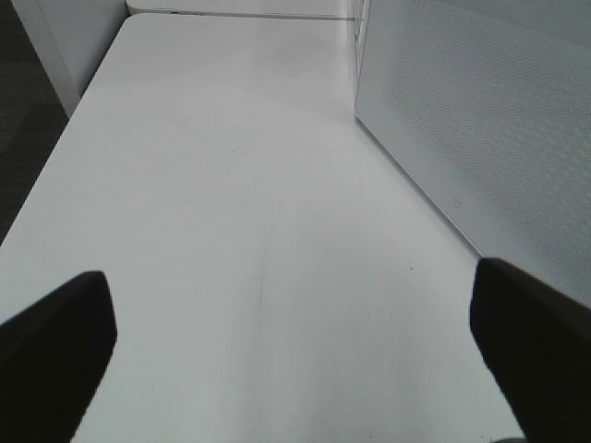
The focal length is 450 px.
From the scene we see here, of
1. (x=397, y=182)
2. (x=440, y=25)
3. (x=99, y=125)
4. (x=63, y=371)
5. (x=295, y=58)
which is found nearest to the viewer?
(x=63, y=371)

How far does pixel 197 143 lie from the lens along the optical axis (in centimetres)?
51.6

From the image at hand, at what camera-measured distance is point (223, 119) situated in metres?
0.543

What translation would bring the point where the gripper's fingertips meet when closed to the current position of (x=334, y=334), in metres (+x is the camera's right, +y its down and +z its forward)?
(0.034, 0.078, 0.253)

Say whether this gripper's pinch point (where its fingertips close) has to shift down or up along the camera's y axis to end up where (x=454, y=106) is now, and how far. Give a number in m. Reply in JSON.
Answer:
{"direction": "up", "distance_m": 0.109}

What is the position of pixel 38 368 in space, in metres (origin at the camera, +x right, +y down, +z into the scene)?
(-0.049, 0.032, 0.088)

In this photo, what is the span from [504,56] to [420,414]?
26.0 cm

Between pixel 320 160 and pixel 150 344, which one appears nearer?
pixel 150 344

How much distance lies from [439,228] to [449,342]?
114 mm

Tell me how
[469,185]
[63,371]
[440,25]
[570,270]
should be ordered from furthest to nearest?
[469,185], [440,25], [570,270], [63,371]

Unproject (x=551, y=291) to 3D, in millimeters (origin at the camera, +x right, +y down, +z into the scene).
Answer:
(55, 19, 98)

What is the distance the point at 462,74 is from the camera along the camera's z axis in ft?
1.157

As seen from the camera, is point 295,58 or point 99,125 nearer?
point 99,125

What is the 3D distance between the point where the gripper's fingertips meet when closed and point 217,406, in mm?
255

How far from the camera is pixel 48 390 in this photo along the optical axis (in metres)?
0.092

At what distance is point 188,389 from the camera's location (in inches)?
13.66

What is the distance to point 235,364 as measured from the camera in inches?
14.12

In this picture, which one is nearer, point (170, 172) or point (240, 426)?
point (240, 426)

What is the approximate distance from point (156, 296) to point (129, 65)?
35.3 cm

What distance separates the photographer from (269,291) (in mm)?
399

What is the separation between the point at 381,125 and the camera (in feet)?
1.608

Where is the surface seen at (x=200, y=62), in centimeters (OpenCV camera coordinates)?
(-12.5, -18.7, 61.7)

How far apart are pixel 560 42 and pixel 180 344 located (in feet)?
1.109

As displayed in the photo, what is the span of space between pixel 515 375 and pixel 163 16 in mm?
711

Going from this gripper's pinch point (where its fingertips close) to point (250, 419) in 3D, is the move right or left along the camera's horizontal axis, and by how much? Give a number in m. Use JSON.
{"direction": "left", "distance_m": 0.031}

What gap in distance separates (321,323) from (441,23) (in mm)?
257

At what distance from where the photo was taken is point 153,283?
1.321ft
